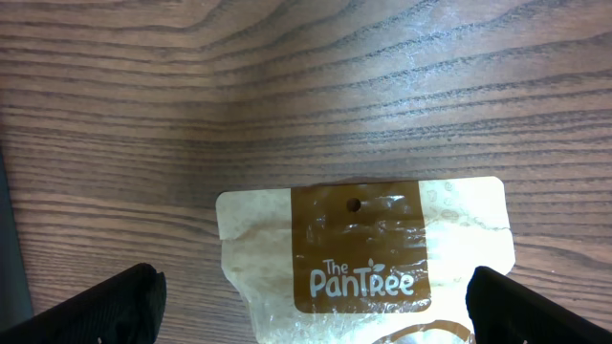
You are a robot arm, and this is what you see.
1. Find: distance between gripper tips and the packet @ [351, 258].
approximately 2.8 inches
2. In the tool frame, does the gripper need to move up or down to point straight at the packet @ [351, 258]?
down
